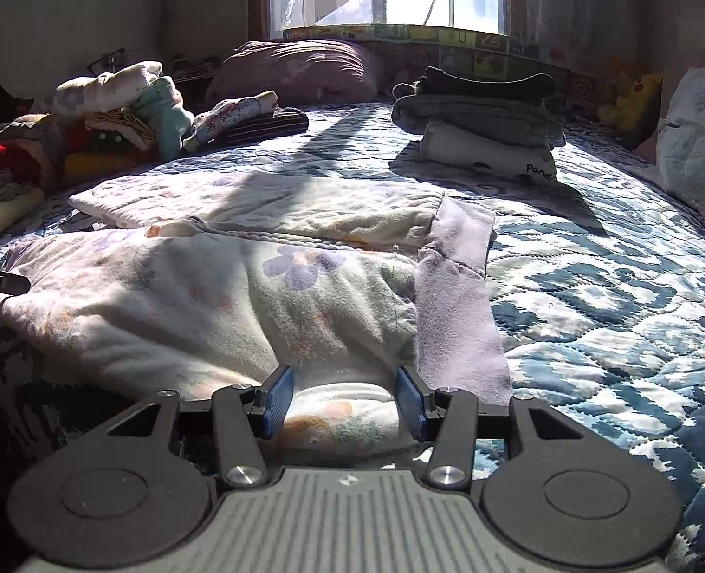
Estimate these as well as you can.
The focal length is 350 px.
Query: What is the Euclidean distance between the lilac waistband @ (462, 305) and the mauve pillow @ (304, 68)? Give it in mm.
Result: About 1300 mm.
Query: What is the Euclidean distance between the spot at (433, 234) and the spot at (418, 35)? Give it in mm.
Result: About 1686 mm.
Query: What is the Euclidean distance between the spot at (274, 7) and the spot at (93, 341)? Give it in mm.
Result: About 2109 mm.
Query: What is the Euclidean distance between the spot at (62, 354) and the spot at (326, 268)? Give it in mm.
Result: About 166 mm.
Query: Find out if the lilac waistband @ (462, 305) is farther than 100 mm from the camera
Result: Yes.
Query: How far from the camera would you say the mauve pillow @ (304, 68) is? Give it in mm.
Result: About 1132 mm.
